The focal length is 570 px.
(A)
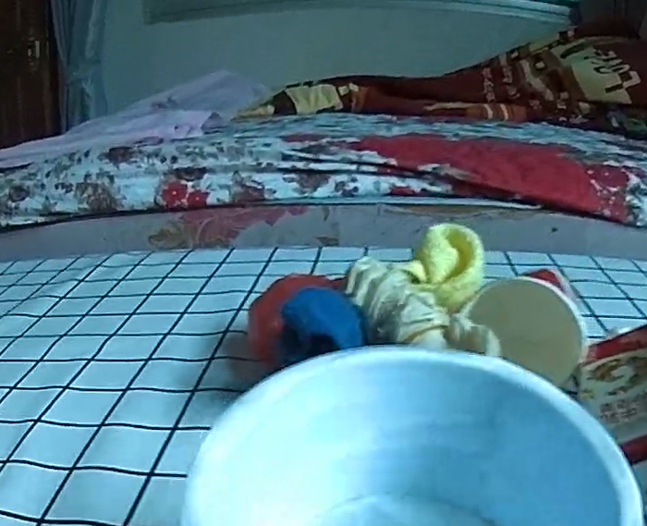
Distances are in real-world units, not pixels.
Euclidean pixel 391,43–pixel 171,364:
70.8 inches
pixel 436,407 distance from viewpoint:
4.9 inches
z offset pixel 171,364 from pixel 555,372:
2.8 inches
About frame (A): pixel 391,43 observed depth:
75.0 inches
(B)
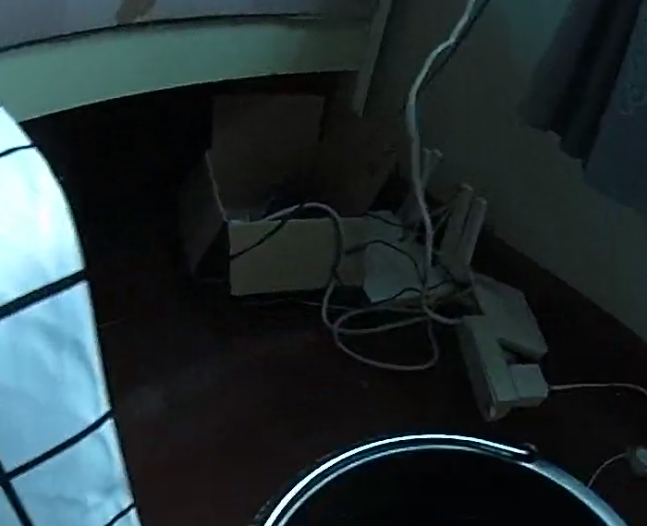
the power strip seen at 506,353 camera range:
27.1 inches
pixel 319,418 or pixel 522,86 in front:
pixel 319,418
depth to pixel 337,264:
31.1 inches
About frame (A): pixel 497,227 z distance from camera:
23.3 inches
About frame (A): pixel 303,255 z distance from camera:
21.4 inches
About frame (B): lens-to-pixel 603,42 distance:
21.3 inches
